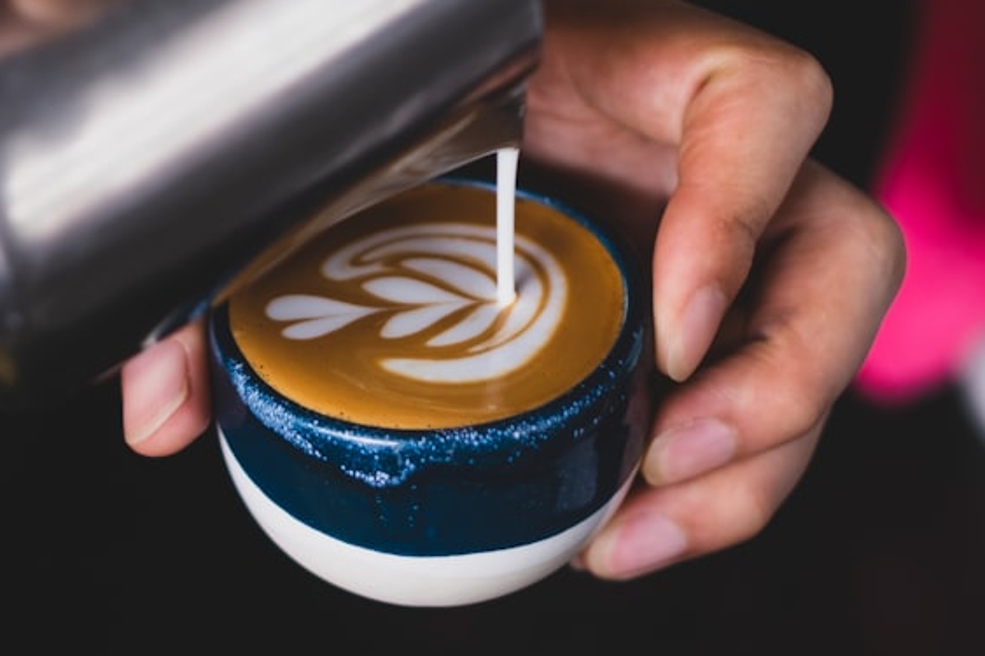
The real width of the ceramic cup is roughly 8.2 centimeters.
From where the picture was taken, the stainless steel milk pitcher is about 31.3 centimeters away.
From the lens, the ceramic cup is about 39.9 centimeters away.
